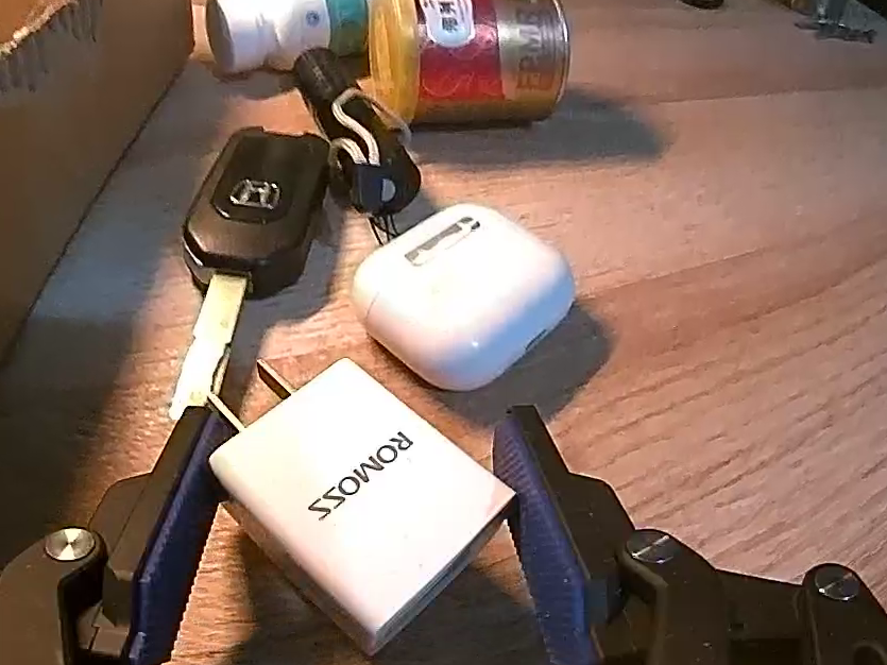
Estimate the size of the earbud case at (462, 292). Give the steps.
True span: about 4.3 cm
Edges: (403, 233), (525, 354)
Span in the image = sqrt((525 - 403)^2 + (354 - 233)^2) = 172 px
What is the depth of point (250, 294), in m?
0.17
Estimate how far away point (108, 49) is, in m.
0.18
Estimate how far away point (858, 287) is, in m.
0.18
